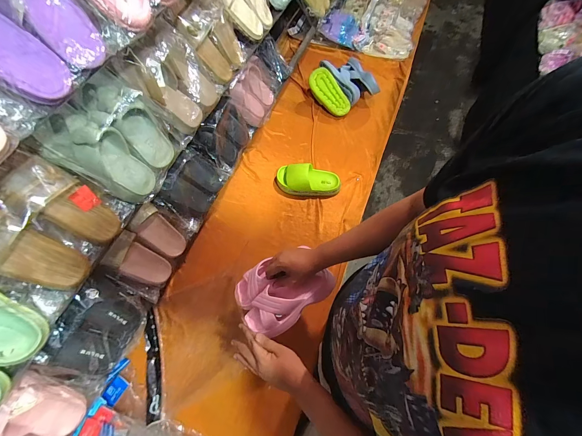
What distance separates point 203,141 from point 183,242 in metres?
0.32

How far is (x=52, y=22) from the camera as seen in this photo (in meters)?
0.37

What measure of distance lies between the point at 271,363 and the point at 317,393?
0.331 ft

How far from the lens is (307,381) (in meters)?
0.50

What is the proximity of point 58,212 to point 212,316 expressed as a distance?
18.49 inches

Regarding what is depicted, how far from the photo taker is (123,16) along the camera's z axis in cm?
44.9

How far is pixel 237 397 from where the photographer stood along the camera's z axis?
2.298 ft

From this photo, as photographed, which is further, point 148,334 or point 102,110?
point 148,334

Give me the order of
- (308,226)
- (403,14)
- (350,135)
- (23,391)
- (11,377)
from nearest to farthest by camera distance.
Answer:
(11,377), (23,391), (308,226), (350,135), (403,14)

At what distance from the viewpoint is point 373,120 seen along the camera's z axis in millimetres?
1138

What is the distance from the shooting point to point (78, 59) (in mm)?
406

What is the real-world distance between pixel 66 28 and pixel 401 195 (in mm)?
1710

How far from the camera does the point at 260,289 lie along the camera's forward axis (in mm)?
662

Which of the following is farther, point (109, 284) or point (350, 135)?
point (350, 135)

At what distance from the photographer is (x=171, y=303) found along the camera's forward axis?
0.83 metres

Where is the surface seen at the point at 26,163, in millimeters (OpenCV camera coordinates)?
(-450, -93, 454)

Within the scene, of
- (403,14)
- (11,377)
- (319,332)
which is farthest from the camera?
(403,14)

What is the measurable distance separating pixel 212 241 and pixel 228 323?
0.28 meters

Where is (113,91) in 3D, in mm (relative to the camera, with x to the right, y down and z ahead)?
(-340, -243, 512)

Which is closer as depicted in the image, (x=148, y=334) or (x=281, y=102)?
(x=148, y=334)

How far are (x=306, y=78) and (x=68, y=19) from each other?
3.635 feet

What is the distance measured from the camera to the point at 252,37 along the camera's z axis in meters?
0.82

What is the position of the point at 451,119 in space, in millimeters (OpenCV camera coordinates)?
(1187, -732, 1977)
